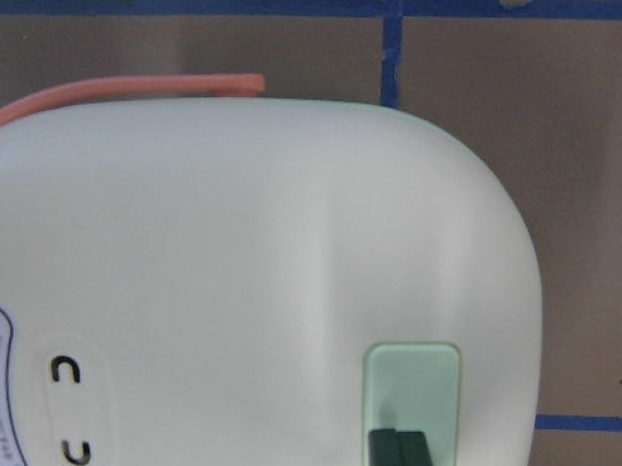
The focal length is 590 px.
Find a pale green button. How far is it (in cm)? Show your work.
Location: (410, 378)
Edge pixels: (363, 411), (457, 415)
Size in the image = √((457 − 363)² + (415 − 411)²) = 94 px
True size ≈ 2.5 cm
Depth = focal length × true size / size in the image = 590 × 2.5 / 94 = 15.7 cm
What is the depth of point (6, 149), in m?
0.15
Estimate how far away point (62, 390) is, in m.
0.16
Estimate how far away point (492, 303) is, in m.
0.15
